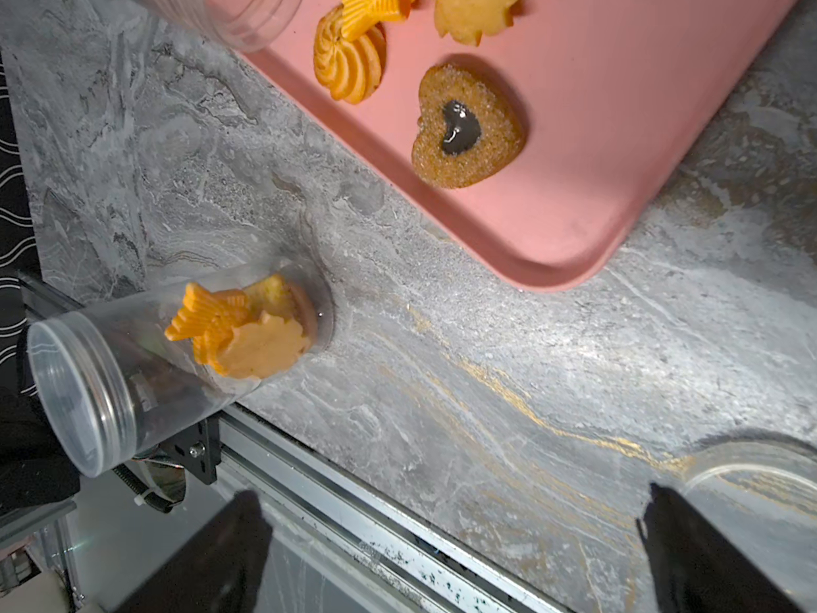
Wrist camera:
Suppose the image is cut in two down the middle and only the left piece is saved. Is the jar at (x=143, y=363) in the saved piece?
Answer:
Yes
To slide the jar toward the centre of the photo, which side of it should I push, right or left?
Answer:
Left
